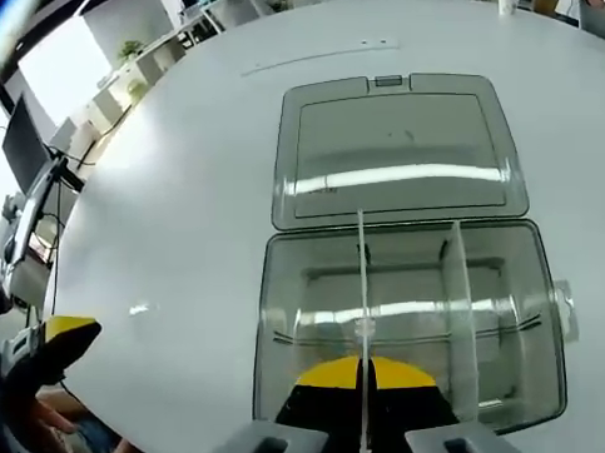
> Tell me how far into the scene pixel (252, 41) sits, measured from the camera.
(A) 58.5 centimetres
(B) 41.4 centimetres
A
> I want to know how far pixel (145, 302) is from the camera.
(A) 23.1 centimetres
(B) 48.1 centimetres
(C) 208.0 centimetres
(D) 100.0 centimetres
A
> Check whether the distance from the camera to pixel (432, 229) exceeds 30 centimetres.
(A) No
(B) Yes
A
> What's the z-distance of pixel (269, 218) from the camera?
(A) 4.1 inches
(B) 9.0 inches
B
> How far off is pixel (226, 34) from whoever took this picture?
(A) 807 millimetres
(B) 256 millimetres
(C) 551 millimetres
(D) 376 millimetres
A
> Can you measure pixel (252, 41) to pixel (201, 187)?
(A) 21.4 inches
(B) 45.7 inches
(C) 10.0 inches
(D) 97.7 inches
A
